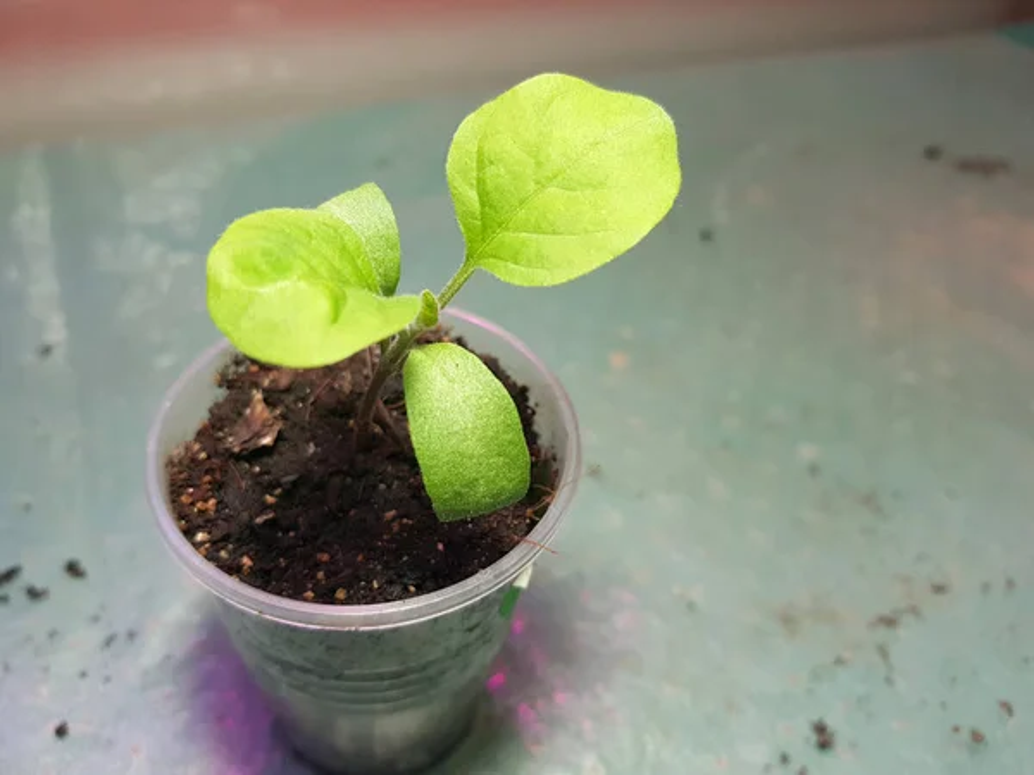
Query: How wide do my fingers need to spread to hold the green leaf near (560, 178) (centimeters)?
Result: 3.0 cm.
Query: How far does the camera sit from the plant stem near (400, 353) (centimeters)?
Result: 23.0 cm.
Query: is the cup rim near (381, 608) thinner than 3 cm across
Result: No.
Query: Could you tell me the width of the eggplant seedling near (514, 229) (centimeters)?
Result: 6.8 cm.
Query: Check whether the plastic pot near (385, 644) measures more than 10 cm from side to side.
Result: No.
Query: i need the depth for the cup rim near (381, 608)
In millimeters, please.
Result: 232 mm.
